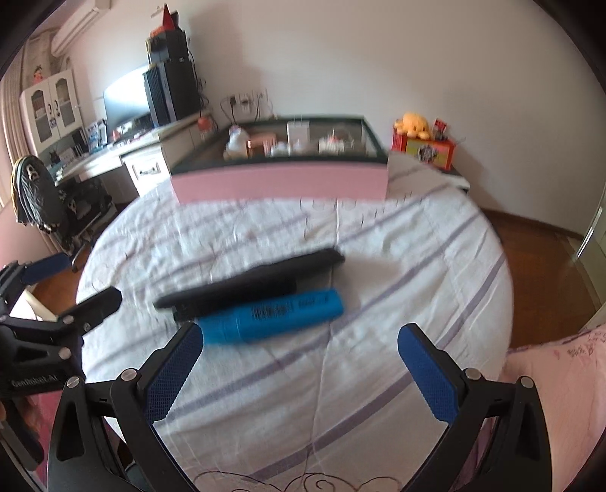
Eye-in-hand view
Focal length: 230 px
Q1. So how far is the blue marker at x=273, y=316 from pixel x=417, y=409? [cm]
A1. 11.3 cm

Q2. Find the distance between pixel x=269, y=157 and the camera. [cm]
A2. 24.8 cm

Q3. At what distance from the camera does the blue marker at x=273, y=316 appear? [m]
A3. 0.153 m

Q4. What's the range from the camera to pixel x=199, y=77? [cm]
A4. 102.1 cm

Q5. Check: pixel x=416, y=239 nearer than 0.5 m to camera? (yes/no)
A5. yes

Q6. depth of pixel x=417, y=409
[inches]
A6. 4.1 in

